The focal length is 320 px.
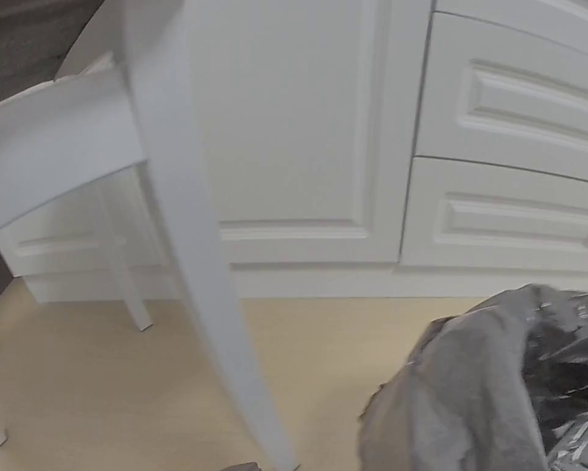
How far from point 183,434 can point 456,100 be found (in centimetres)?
55.3

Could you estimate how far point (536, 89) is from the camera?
1.068ft

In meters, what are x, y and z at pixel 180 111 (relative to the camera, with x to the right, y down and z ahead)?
(-0.048, -0.051, 0.135)

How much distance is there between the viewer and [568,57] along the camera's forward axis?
292 mm

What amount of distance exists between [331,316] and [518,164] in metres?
0.38

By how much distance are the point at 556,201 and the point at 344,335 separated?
0.41 m

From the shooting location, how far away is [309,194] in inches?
18.21

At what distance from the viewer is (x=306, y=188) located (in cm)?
45.8

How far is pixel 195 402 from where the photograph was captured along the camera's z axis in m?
0.42

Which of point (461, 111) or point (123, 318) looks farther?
point (123, 318)

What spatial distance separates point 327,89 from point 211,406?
1.423 ft

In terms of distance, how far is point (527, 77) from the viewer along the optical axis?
322mm

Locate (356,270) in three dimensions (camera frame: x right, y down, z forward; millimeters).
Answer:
(103, 57, 524)

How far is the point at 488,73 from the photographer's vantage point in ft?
1.10

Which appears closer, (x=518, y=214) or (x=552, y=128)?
(x=552, y=128)

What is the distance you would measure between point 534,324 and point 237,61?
1.358 ft

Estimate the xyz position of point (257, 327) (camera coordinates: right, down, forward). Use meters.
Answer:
(-0.065, 0.149, 0.530)

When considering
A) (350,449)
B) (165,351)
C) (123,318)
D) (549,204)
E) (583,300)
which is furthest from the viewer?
(123,318)

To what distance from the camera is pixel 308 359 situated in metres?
0.46

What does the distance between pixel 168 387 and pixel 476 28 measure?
62.7 cm

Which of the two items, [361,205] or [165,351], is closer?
[361,205]

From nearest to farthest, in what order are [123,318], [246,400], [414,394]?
[414,394]
[246,400]
[123,318]

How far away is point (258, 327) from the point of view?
0.53 m
